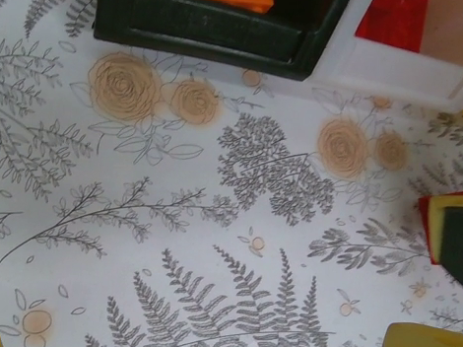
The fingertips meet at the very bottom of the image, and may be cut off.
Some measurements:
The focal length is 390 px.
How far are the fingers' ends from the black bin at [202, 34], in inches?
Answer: roughly 6.1 in
